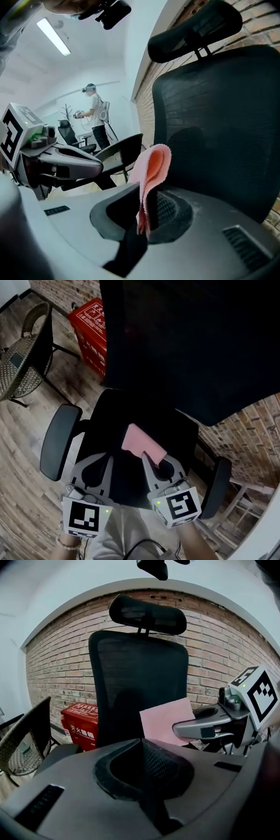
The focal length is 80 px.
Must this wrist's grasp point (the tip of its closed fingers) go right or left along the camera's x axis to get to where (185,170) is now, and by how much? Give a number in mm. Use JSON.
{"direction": "right", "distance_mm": 161}

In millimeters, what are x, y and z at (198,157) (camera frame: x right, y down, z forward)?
(183, 56, 220)

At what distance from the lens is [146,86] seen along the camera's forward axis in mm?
1127

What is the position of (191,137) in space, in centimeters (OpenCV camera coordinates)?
(17.0, -0.8, 24.3)

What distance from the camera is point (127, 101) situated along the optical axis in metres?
2.368

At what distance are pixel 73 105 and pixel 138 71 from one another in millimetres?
2379

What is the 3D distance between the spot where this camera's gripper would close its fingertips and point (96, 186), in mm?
1338

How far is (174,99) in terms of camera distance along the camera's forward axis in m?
0.301

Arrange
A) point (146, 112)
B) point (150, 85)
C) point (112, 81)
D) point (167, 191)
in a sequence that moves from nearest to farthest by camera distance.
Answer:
point (167, 191), point (150, 85), point (146, 112), point (112, 81)

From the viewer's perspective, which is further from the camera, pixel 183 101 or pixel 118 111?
pixel 118 111

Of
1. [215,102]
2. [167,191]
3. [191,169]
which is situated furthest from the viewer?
[191,169]

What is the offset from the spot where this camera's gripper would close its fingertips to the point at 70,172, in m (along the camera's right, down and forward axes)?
(-0.104, -0.005, -0.006)

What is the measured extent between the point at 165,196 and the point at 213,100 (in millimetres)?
280

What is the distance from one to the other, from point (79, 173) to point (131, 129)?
2.491m

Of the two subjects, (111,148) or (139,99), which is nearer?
(111,148)

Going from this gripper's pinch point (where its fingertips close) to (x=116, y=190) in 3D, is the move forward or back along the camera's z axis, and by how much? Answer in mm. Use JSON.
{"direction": "back", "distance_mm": 33}

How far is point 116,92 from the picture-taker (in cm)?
225.9

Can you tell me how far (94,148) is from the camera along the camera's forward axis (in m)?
1.658

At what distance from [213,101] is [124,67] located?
9.831 feet

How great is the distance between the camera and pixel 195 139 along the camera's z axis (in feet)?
0.759

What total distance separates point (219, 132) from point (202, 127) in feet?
0.174

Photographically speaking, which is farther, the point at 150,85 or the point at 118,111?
the point at 118,111

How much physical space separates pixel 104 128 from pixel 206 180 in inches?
71.51

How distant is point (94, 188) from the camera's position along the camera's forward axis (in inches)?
40.79

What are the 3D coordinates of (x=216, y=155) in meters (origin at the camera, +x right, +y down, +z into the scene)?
(0.211, 0.045, 0.174)

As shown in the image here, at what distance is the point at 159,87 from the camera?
1.148 ft

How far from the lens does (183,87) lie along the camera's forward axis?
262mm
